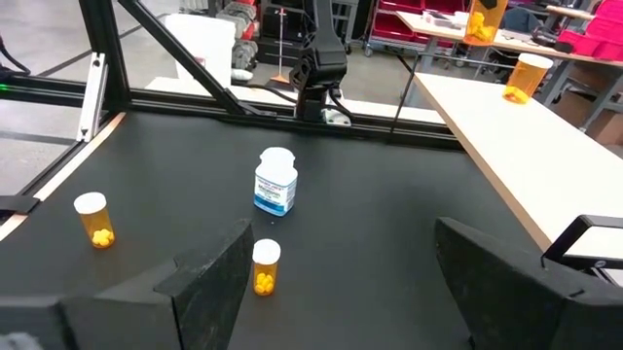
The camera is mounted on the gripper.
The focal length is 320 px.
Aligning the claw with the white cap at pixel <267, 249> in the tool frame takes 6 centimeters left and 12 centimeters down.
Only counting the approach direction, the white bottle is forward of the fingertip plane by 27 centimeters.
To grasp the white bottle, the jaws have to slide left.
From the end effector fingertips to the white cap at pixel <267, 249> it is 21 centimeters.
